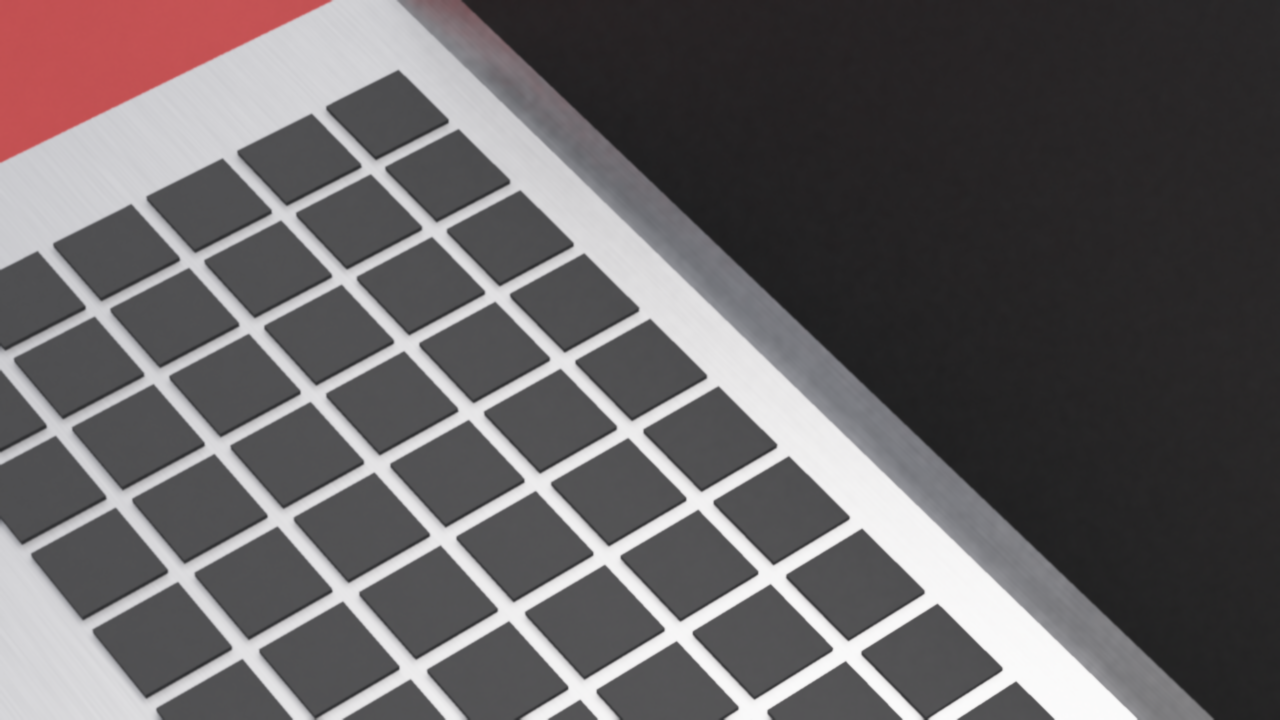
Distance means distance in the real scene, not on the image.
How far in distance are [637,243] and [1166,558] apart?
0.394 ft

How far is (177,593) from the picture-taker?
0.55m

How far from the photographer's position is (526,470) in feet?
1.87

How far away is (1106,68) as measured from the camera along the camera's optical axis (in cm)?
53.6

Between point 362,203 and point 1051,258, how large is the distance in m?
0.13

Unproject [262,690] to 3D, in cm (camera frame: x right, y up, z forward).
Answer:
(-5.9, -5.2, 54.0)

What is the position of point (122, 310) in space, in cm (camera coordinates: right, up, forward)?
(-8.9, 0.8, 59.2)

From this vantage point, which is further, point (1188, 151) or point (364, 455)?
point (364, 455)

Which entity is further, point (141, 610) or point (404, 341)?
point (404, 341)

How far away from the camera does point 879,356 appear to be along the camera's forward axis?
570 millimetres

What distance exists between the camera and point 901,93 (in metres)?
0.56

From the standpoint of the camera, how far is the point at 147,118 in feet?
2.05

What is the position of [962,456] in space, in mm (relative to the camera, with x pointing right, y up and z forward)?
(52, -16, 560)

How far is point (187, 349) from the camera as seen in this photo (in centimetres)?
58.7

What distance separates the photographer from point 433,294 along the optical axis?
595 mm

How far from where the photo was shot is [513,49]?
62.4 cm

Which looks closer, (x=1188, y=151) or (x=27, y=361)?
(x=1188, y=151)

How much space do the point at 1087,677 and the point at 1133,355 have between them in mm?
52

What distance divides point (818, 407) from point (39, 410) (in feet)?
0.43

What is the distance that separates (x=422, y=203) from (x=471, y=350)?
36mm

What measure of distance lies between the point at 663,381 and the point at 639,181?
0.04 m
